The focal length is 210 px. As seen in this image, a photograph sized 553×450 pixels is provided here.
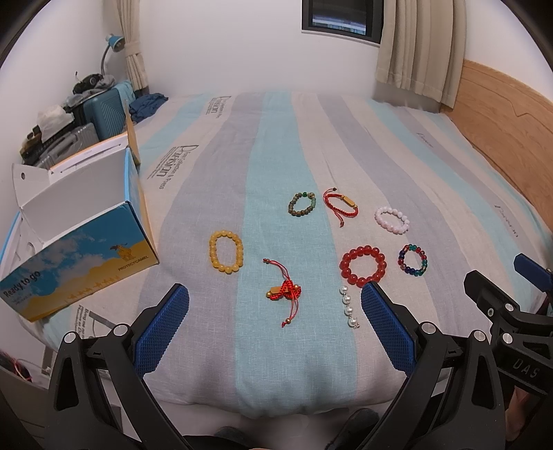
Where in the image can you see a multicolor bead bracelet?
[412,260]

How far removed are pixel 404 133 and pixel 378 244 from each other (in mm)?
773

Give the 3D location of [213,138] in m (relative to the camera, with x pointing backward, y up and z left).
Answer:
(-0.640, 0.293, 0.205)

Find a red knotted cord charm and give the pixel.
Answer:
(285, 293)

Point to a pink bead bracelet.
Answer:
(391, 220)

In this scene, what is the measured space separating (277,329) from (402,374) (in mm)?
173

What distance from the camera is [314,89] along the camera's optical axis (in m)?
1.05

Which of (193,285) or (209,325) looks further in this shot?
(193,285)

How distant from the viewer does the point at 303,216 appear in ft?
1.19

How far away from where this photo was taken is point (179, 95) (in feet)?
3.40

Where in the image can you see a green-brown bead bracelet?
[303,204]

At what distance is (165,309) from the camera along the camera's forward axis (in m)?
0.08

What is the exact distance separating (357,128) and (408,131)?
330mm

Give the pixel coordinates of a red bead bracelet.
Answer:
(363, 266)

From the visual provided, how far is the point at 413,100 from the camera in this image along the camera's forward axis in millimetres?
1031

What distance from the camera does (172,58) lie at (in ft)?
2.79

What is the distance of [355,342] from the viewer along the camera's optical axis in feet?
0.71

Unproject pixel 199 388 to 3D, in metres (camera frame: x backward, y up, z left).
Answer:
(-0.176, -0.179, 0.084)

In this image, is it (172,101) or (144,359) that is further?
(172,101)

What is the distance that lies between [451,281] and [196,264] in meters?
0.42

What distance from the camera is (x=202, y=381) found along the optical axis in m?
0.18

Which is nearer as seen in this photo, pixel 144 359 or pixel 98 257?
pixel 144 359

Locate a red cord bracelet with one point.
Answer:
(341, 205)
